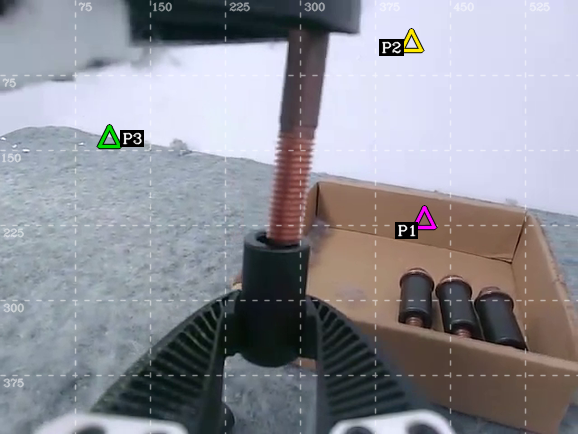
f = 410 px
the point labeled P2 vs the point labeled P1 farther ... The point labeled P2
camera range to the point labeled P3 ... 22.5 in
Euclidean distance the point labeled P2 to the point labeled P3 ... 16.5 in
